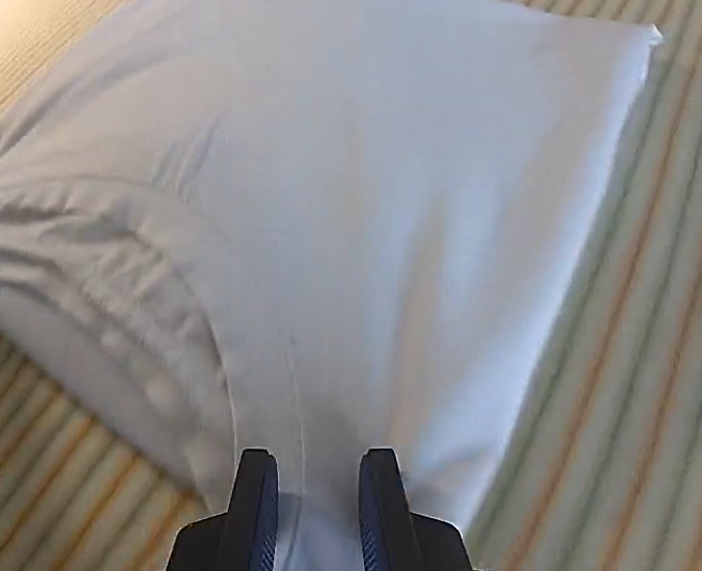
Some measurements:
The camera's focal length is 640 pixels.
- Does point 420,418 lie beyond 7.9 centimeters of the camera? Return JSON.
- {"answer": true}
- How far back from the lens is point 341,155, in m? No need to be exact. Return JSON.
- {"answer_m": 0.18}
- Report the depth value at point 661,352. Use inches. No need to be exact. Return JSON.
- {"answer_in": 6}
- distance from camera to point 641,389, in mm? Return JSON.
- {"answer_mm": 140}
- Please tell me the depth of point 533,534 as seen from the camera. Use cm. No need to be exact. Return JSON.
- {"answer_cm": 13}
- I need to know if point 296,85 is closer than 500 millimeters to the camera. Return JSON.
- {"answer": true}
